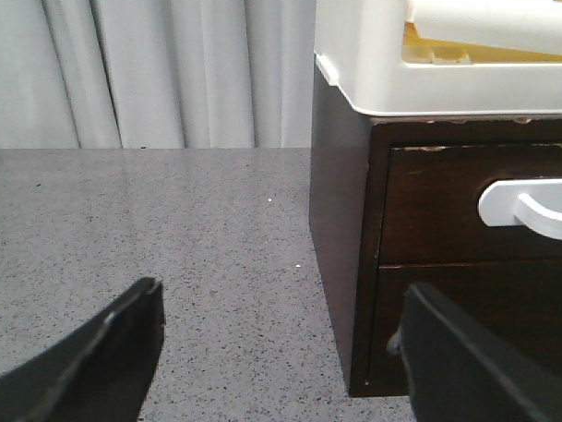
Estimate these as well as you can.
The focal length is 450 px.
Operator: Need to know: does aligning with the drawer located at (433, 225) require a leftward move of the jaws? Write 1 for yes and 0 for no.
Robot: 0
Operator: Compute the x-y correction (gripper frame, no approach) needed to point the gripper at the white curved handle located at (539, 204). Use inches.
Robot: The gripper should go 5.7 inches to the right and 1.2 inches down.
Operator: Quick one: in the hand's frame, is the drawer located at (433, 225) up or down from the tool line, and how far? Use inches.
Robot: In the end effector's frame, the vertical correction needed to align with the drawer located at (433, 225) is 1.9 inches down.
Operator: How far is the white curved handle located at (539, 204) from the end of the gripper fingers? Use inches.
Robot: Something like 7.9 inches.
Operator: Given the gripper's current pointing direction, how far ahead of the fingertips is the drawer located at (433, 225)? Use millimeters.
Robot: I'd say 150 millimeters.
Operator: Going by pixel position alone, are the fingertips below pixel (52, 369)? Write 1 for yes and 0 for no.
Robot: 0.
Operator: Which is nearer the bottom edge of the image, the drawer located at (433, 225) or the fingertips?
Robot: The fingertips are nearer the bottom of the image than the drawer located at (433, 225).
